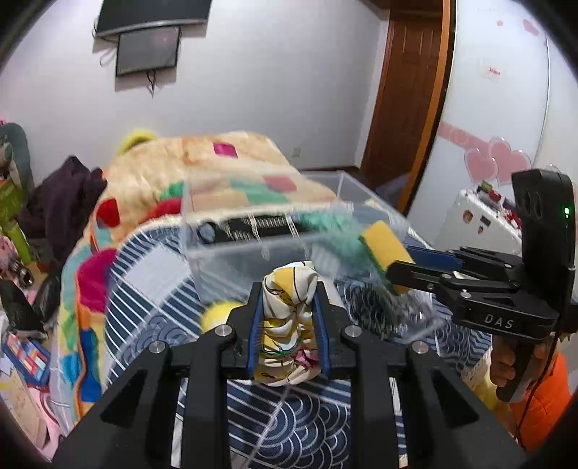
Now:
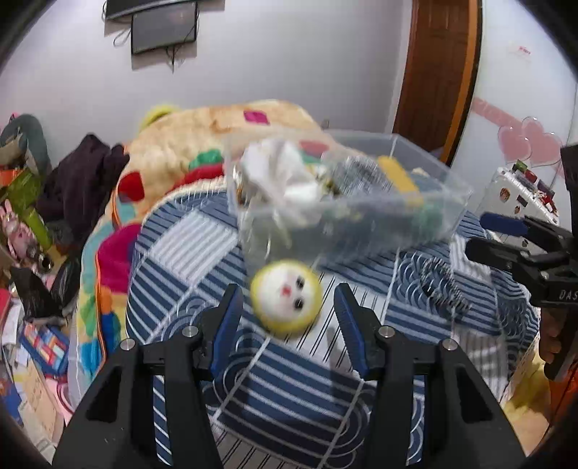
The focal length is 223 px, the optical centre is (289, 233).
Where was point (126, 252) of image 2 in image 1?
[103, 275]
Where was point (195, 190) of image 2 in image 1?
[162, 224]
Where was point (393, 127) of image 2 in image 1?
[364, 151]
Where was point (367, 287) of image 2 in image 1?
hidden
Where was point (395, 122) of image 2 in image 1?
[366, 146]
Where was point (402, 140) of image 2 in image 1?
[349, 177]
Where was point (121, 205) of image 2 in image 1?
[98, 230]
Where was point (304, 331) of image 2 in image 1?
hidden
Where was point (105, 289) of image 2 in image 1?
[84, 307]
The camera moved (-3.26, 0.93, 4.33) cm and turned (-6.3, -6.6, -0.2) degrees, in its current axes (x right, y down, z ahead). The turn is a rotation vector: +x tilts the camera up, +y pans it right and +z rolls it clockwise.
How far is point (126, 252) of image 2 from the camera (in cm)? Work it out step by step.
Same point in image 1: (103, 275)
Lens distortion: too large to triangulate
Depth ≈ 34.1 cm
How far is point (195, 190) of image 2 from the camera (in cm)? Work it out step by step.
Same point in image 1: (162, 224)
Lens distortion: too large to triangulate
Depth ≈ 27.7 cm
